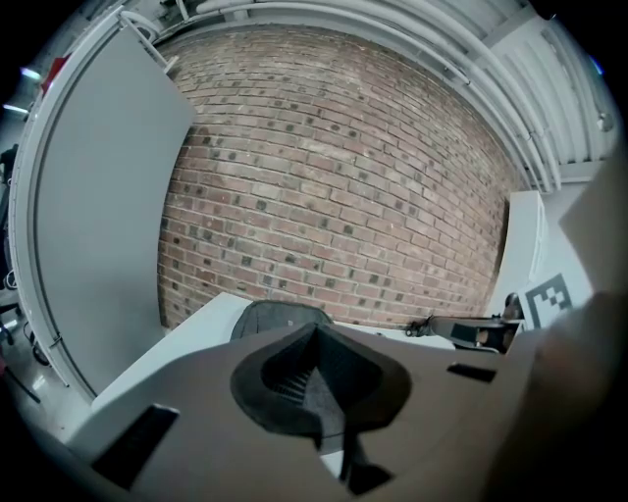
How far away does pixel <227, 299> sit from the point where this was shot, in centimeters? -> Roughly 56 centimeters.
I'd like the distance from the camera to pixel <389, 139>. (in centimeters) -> Looks like 55 centimeters.
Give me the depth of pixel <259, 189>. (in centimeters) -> The depth is 55 centimeters.
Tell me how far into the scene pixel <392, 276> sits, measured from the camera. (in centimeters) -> Its depth is about 65 centimeters.
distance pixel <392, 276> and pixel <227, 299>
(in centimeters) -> Approximately 74 centimeters.
